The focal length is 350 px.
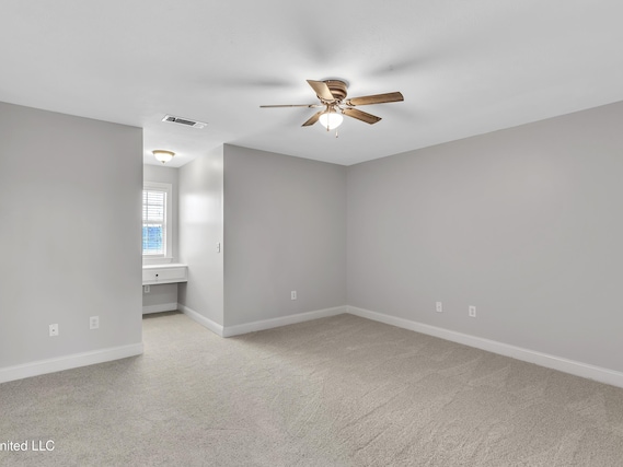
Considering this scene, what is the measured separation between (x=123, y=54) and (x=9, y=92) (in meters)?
1.38

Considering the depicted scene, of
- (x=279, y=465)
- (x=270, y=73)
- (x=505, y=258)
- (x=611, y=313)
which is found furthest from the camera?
(x=505, y=258)

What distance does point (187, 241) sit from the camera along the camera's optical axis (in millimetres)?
5394

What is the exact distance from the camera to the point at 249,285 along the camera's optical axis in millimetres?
4583

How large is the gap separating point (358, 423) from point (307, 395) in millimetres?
546

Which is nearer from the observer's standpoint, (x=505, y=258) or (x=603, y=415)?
(x=603, y=415)

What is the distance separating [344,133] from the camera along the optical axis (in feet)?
12.9

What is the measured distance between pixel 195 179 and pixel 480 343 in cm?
433

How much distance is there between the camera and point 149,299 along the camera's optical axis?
5.50 metres

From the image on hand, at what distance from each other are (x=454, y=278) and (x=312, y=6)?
11.3 feet

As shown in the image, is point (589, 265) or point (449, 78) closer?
point (449, 78)

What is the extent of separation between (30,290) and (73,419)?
136 centimetres

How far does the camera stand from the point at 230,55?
86.9 inches

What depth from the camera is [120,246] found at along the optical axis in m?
3.58

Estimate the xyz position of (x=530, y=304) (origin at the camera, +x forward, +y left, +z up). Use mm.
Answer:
(3562, -2225, -724)

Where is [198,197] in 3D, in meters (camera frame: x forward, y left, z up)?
(5.05, 1.64, 0.53)

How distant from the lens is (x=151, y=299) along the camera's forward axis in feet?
18.1

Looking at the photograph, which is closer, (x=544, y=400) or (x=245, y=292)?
(x=544, y=400)

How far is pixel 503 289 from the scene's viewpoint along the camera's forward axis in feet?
12.4

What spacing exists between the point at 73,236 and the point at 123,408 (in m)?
1.72

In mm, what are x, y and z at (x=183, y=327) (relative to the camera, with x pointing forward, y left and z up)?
(4720, 1744, -1280)

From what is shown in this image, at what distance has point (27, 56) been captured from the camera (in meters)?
2.24

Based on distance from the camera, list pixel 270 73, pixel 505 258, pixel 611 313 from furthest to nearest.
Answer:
pixel 505 258
pixel 611 313
pixel 270 73
